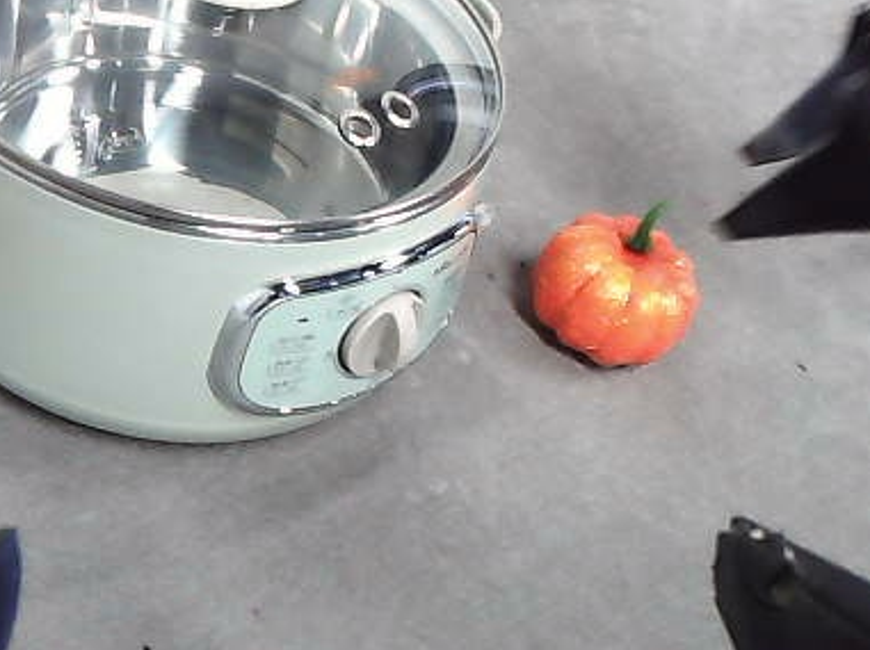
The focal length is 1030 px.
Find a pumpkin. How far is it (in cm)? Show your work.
Location: (615, 290)
Edge pixels: (556, 233), (671, 347)
Size in pixels = √((671 − 556)² + (347 − 233)²) = 162 px
Real size ≈ 8.1 cm
Depth = focal length × real size / size in pixels = 1030 × 8.1 / 162 = 51.5 cm
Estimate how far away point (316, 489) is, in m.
0.445
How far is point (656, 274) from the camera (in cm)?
51.0
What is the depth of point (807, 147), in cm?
44.4
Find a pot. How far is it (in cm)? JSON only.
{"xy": [151, 290], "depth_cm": 34.8}
